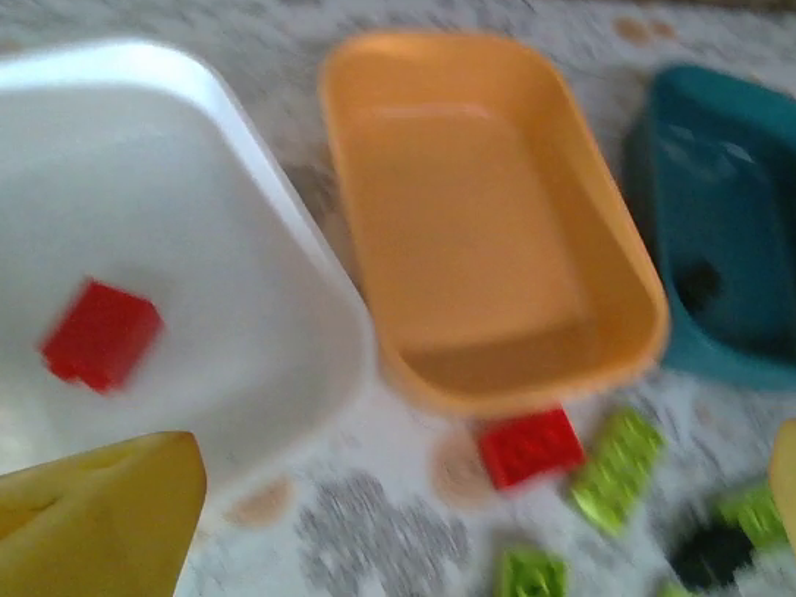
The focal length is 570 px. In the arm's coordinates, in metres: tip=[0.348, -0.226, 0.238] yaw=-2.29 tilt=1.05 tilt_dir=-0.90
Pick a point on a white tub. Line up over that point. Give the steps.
White tub: pixel (178, 188)
Where the gripper would land: (350, 558)
Offset right in the image ≈ -0.122 m
Offset up in the image ≈ 0.190 m
Image right, in the arm's axes = (cos(yaw), sin(yaw)) = (cos(-2.29), sin(-2.29)) = (-0.659, -0.752)
Image up, in the arm's axes = (-sin(yaw), cos(yaw)) = (0.752, -0.659)
Move = offset right * image right + offset up * image up = -0.122 * (-0.659, -0.752) + 0.190 * (0.752, -0.659) = (0.223, -0.033) m
New position = tip + move = (0.348, -0.226) + (0.223, -0.033) = (0.571, -0.259) m
Distance to move = sqrt(0.223^2 + (-0.033)^2) = 0.225 m
Lined up already (within 0.02 m)? 0.225 >= 0.02, so no
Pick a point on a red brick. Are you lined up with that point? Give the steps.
Red brick: pixel (100, 333)
Where the gripper would land: (350, 558)
Offset right in the image ≈ -0.126 m
Offset up in the image ≈ 0.086 m
Image right, in the arm's axes = (cos(yaw), sin(yaw)) = (cos(-2.29), sin(-2.29)) = (-0.659, -0.752)
Image up, in the arm's axes = (-sin(yaw), cos(yaw)) = (0.752, -0.659)
Move = offset right * image right + offset up * image up = -0.126 * (-0.659, -0.752) + 0.086 * (0.752, -0.659) = (0.148, 0.038) m
New position = tip + move = (0.348, -0.226) + (0.148, 0.038) = (0.496, -0.188) m
Distance to move = sqrt(0.148^2 + 0.038^2) = 0.153 m
Lined up (within 0.02 m)? 0.153 >= 0.02, so no
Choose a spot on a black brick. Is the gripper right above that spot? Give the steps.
Black brick: pixel (698, 285)
Where the gripper would land: (350, 558)
Offset right in the image ≈ 0.204 m
Offset up in the image ≈ 0.156 m
Image right, in the arm's axes = (cos(yaw), sin(yaw)) = (cos(-2.29), sin(-2.29)) = (-0.659, -0.752)
Image up, in the arm's axes = (-sin(yaw), cos(yaw)) = (0.752, -0.659)
Move = offset right * image right + offset up * image up = 0.204 * (-0.659, -0.752) + 0.156 * (0.752, -0.659) = (-0.017, -0.256) m
New position = tip + move = (0.348, -0.226) + (-0.017, -0.256) = (0.331, -0.482) m
Distance to move = sqrt((-0.017)^2 + (-0.256)^2) = 0.257 m
Lined up (within 0.02 m)? 0.257 >= 0.02, so no
